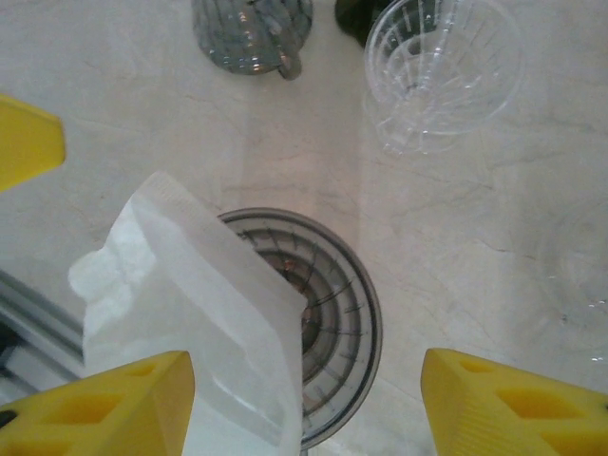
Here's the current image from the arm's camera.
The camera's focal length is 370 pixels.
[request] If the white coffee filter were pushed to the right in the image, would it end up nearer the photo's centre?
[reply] yes
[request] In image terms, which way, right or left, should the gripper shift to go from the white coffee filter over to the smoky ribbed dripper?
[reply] right
